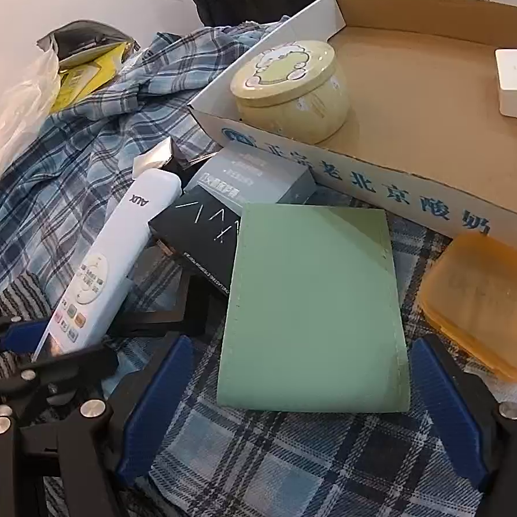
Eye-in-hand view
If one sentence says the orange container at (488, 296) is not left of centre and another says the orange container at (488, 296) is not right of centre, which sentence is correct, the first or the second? The first.
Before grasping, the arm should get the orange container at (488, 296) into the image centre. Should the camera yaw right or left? Right.
